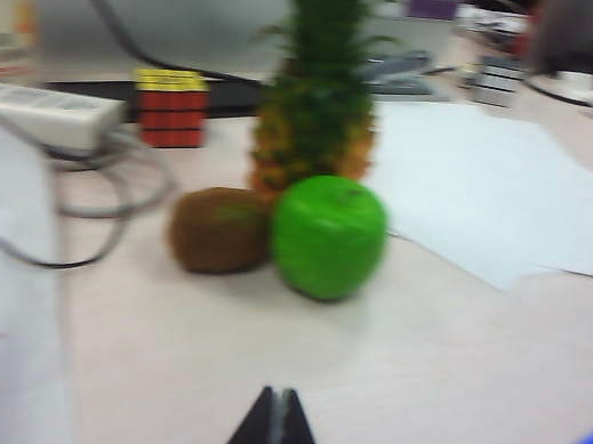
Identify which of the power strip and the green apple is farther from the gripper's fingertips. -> the power strip
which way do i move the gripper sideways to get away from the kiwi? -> right
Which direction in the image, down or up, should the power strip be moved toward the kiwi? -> down
